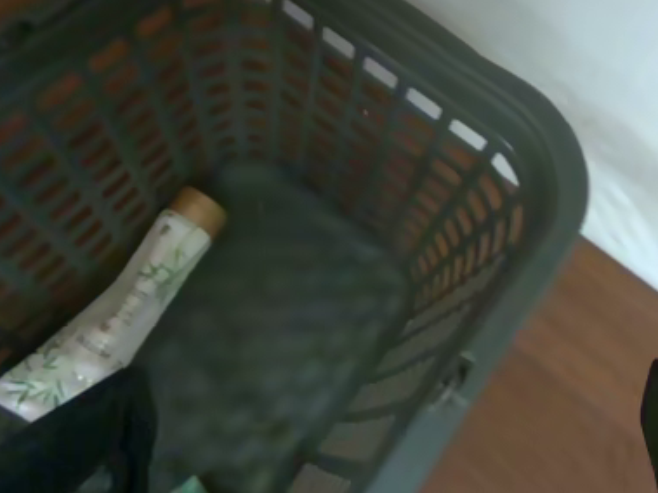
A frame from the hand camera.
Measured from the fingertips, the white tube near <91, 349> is 405 millimetres away.
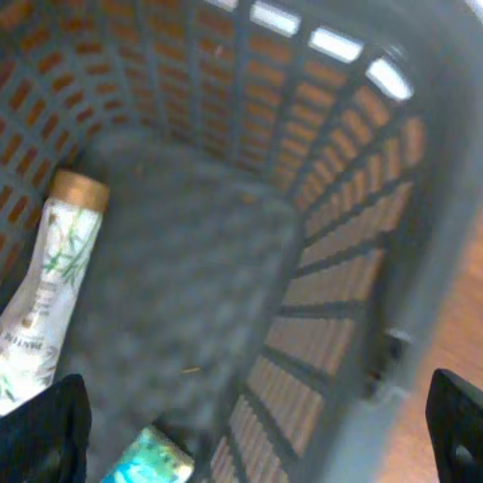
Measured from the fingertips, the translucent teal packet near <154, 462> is 301 millimetres away.
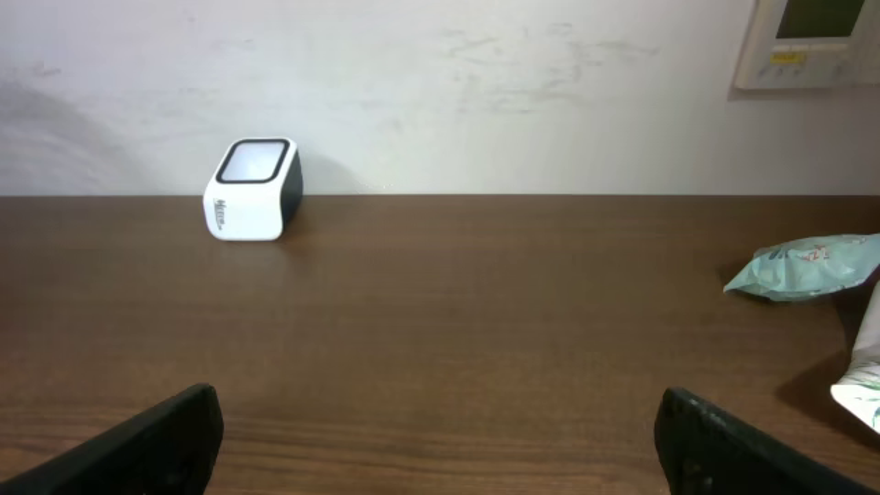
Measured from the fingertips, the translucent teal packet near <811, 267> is 431 millimetres away.
